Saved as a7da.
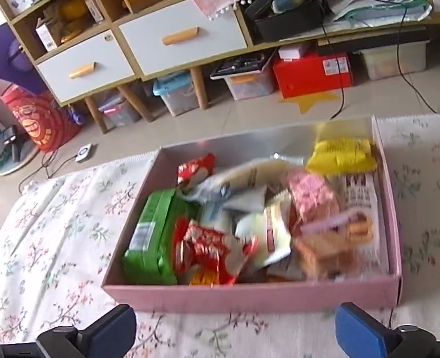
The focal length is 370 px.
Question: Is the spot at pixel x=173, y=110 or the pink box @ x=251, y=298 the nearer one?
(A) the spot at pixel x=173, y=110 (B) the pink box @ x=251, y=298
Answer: B

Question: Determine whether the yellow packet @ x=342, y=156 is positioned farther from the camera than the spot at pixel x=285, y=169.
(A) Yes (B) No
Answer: B

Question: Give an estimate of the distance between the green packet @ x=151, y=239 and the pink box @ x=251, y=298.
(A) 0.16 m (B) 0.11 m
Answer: B

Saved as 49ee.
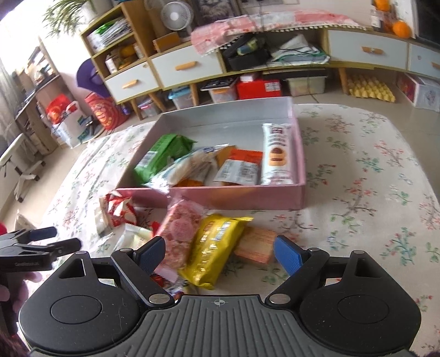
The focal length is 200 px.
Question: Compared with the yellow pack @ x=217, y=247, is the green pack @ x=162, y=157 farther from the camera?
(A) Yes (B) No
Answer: A

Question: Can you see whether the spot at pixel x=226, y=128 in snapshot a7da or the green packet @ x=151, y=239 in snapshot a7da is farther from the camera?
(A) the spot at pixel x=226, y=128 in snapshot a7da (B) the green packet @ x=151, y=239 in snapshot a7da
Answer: A

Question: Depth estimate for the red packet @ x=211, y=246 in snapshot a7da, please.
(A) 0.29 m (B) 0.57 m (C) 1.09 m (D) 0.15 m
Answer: A

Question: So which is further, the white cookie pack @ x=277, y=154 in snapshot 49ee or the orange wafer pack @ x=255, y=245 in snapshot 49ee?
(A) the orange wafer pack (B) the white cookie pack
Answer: B

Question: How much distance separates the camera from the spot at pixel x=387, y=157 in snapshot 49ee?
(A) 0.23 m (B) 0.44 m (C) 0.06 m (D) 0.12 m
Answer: A

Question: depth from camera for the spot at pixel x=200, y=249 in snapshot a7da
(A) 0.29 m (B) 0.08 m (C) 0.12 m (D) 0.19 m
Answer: A

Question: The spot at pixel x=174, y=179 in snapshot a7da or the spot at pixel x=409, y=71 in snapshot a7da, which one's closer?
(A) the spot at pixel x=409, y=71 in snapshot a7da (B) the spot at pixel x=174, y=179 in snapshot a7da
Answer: B

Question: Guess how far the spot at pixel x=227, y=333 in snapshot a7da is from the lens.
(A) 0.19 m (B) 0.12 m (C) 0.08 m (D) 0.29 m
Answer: D

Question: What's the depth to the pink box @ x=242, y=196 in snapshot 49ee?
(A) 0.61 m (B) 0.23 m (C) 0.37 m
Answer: B

